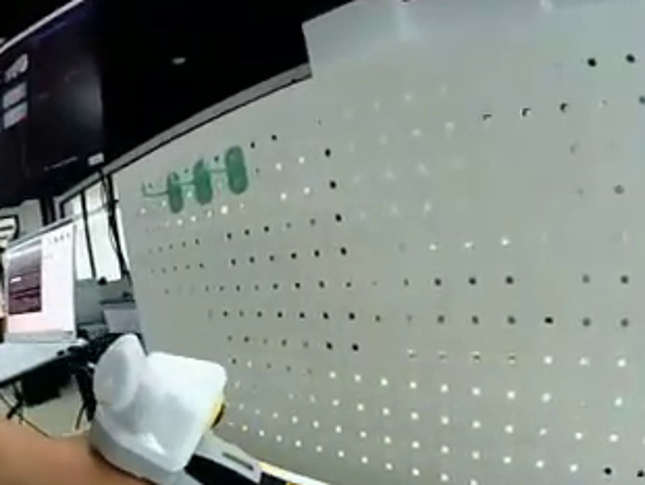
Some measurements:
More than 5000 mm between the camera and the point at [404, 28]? no
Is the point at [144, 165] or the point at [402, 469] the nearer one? the point at [402, 469]
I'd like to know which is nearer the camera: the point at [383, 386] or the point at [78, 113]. the point at [383, 386]
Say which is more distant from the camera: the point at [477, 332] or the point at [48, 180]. the point at [48, 180]
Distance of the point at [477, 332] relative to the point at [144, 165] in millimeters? 413 mm
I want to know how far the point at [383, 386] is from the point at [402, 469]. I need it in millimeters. 75 mm
